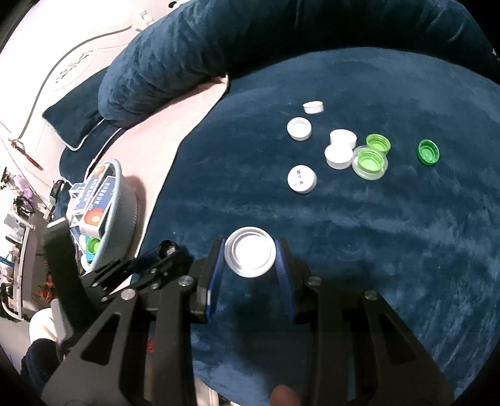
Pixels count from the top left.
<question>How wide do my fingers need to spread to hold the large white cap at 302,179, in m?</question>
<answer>About 0.031 m, judging by the image.</answer>
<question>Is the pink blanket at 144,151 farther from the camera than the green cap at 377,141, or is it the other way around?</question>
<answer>That's the pink blanket.</answer>
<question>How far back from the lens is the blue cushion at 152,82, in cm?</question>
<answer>About 40.3 cm from the camera.</answer>
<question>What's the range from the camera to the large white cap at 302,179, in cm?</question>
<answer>Depth: 18.6 cm.</answer>
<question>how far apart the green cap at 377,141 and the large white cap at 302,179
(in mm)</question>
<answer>My estimate is 105 mm.</answer>
